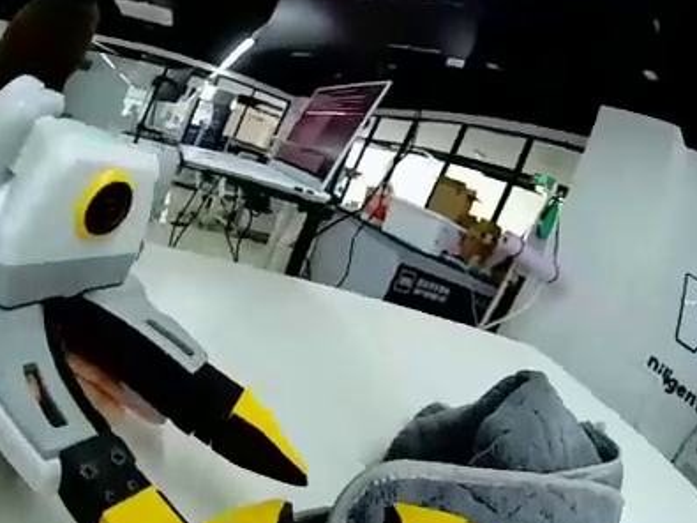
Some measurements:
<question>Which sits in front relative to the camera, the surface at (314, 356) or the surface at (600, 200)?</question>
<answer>The surface at (314, 356).</answer>
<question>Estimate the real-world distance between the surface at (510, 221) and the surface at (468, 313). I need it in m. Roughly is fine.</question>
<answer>1.5 m.</answer>
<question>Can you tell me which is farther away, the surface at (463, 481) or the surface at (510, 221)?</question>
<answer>The surface at (510, 221).</answer>
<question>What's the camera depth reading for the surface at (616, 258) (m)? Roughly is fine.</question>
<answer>2.1 m.</answer>
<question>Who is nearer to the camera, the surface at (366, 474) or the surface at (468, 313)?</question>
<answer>The surface at (366, 474).</answer>
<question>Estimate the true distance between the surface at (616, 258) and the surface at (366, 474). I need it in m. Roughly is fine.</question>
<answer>2.7 m.</answer>
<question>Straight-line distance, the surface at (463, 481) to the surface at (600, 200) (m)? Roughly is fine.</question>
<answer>2.8 m.</answer>
